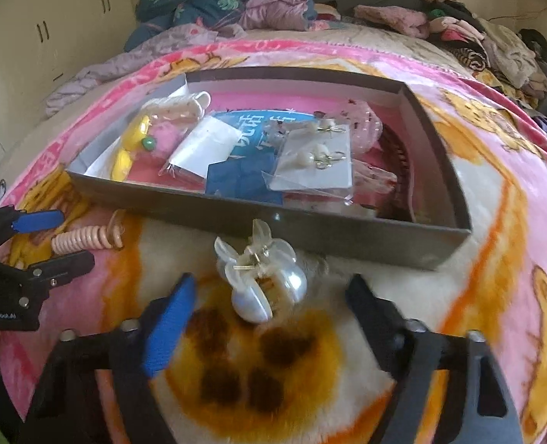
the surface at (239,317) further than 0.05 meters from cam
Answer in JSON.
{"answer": true}
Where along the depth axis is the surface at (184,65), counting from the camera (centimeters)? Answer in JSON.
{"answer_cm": 43.3}
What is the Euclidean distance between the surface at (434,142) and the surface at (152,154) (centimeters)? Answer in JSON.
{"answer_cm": 22.9}
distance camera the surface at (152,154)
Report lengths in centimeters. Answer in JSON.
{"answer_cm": 17.5}
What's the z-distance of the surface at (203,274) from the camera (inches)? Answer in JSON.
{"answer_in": 5.1}
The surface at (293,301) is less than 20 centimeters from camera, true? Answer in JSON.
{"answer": true}
